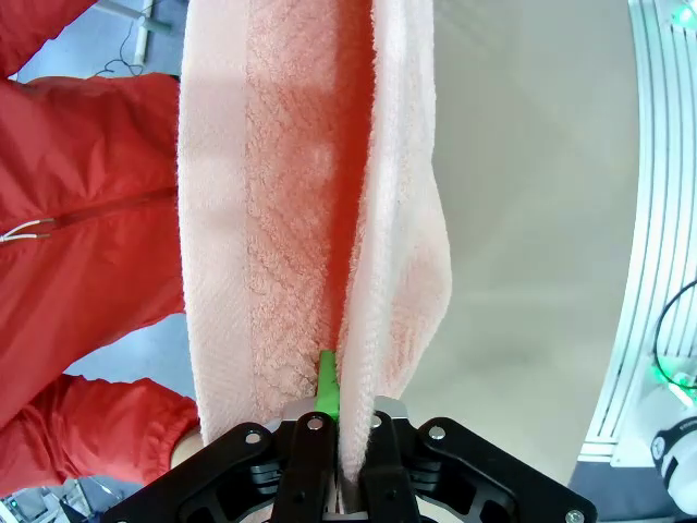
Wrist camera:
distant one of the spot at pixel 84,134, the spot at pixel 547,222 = spot at pixel 547,222
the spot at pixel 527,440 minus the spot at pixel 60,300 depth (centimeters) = 14.8
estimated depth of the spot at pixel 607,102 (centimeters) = 39.1
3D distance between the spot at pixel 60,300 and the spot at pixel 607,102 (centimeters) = 68.9
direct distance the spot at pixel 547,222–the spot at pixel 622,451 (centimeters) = 52.0
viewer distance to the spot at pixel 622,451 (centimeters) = 57.8
